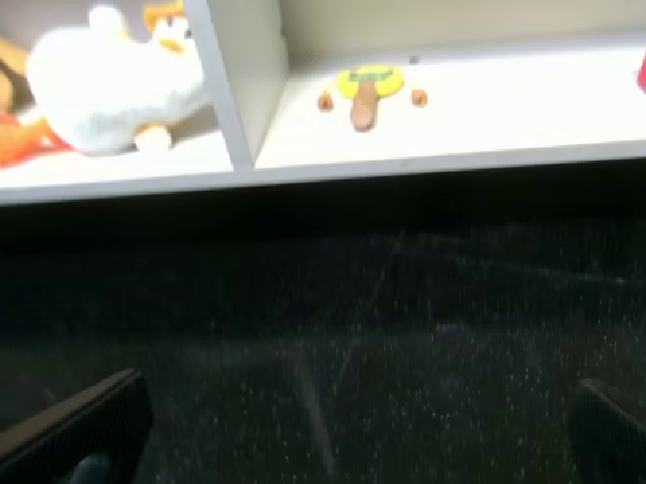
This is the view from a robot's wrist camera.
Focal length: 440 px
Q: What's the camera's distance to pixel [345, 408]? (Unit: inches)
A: Around 9.4 inches
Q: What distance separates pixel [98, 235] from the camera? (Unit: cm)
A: Around 41.6 centimetres
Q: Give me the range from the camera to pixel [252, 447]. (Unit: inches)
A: Around 9.1 inches
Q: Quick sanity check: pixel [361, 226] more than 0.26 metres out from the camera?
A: Yes
